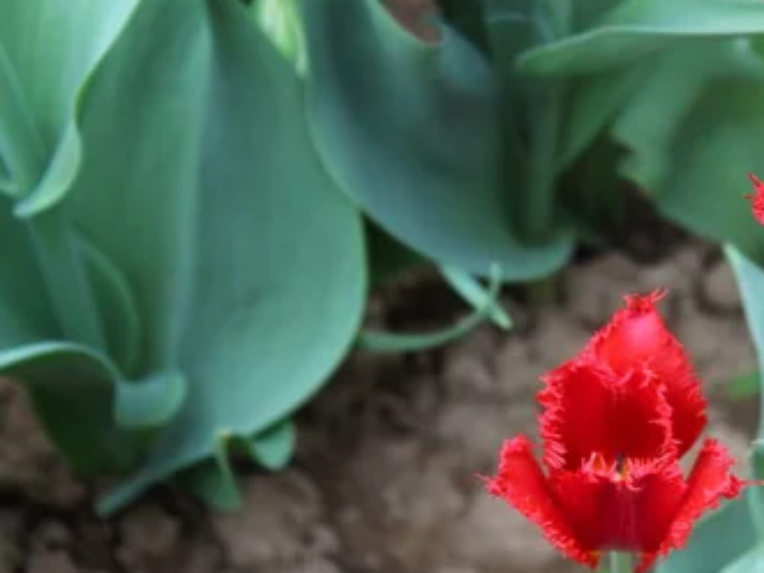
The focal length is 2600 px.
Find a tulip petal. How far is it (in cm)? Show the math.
Pixel: (656, 356)
Opposite edges: (619, 310), (700, 433)
Apparent size = sqrt((700 - 619)**2 + (433 - 310)**2) = 147 px
True size ~ 3.1 cm
Distance from the camera = focal length * true size / apparent size = 2600 * 3.1 / 147 = 54.8 cm
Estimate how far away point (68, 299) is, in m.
0.711
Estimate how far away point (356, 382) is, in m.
0.813
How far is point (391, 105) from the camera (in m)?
0.758
